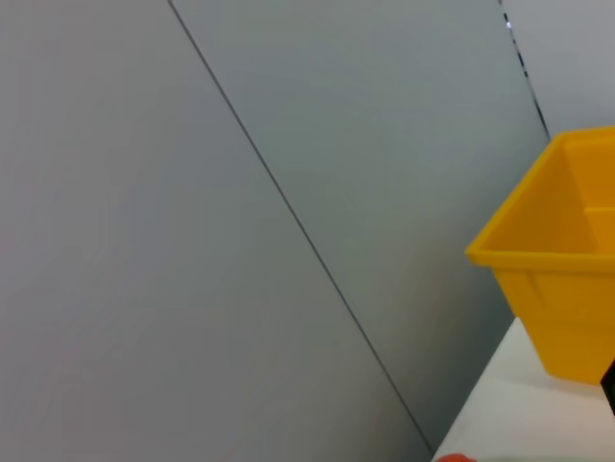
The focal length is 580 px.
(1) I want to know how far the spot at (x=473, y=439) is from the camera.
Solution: 39.2 cm
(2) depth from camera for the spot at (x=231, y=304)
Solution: 35.5 cm
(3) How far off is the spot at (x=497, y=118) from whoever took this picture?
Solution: 61.6 cm
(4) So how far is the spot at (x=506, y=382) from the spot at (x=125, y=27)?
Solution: 34.0 cm
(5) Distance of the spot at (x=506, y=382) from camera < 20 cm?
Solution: no
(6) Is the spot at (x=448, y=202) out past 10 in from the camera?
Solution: yes
